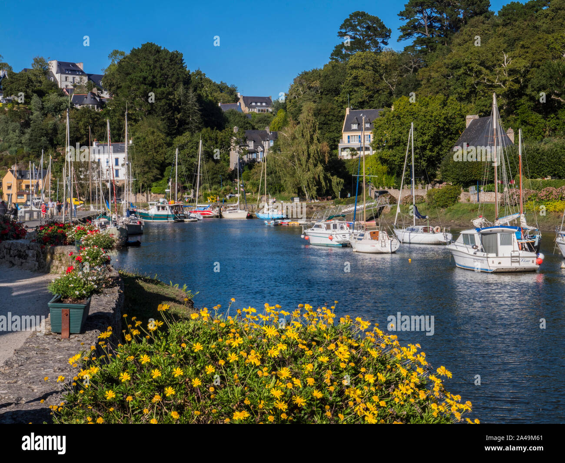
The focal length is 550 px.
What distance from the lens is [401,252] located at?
4456cm

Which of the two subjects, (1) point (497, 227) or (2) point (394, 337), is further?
(1) point (497, 227)

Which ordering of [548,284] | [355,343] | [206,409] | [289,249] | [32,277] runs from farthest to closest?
1. [289,249]
2. [548,284]
3. [32,277]
4. [355,343]
5. [206,409]

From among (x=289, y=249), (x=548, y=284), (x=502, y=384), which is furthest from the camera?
(x=289, y=249)

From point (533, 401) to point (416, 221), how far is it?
164 ft

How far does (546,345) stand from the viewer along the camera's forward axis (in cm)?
1834

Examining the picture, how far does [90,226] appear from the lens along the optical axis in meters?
22.1

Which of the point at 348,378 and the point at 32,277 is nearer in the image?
the point at 348,378

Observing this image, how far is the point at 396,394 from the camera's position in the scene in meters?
7.27

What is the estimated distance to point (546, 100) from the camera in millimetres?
67688

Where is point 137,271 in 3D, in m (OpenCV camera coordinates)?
(-8.66, 2.38, 33.00)

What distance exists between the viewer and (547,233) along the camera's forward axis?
51562mm

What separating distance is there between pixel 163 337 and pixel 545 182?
5837 cm

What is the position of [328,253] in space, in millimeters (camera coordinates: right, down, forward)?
(3801, 1820, 45469)

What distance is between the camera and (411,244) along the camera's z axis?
5044 cm

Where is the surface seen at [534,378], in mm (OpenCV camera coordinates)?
(6943, 4050, 15266)

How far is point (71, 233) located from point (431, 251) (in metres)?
31.3

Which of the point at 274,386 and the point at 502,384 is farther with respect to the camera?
the point at 502,384

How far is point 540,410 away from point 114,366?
10437mm

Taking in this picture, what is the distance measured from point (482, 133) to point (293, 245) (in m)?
31.6

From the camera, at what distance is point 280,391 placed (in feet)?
21.6

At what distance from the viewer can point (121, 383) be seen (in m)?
7.12

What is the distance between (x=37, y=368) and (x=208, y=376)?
9.35 feet
